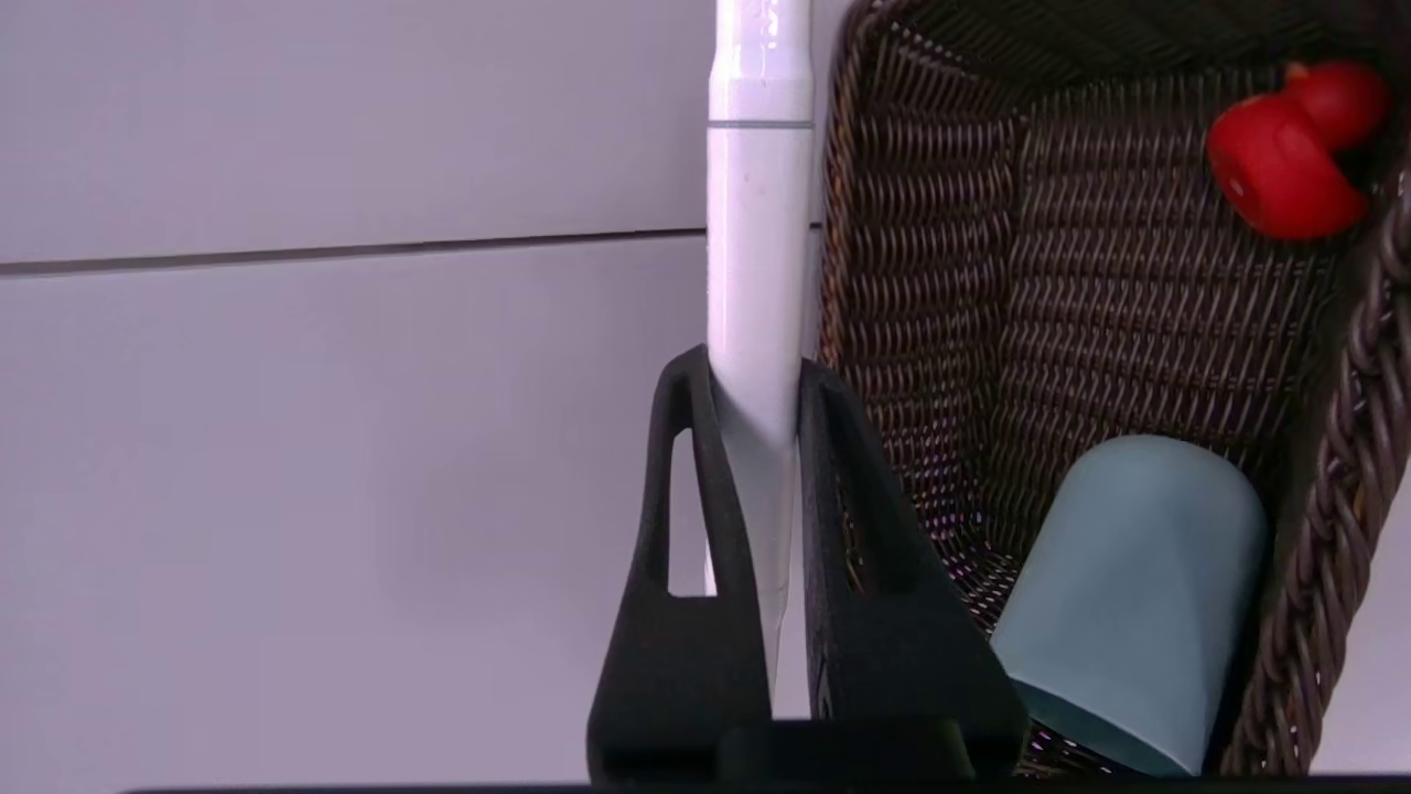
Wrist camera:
[request] Can the camera see the blue cup right now?
[reply] Yes.
[request] At which pixel can you see a dark basket, and how far away, in centimetres?
[reply] (915, 220), 31.5 centimetres
